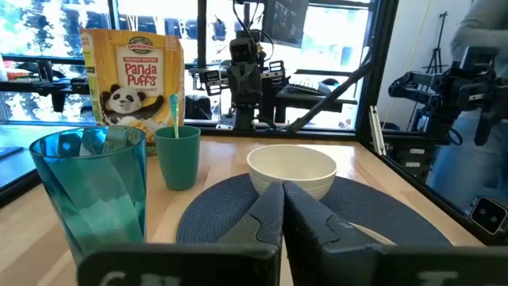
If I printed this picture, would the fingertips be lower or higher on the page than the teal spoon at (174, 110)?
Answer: lower
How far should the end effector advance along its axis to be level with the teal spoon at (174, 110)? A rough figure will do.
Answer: approx. 38 centimetres
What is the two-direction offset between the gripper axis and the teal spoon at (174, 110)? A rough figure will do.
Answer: left 17 centimetres and down 5 centimetres
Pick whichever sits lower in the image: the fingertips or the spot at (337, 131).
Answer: the fingertips
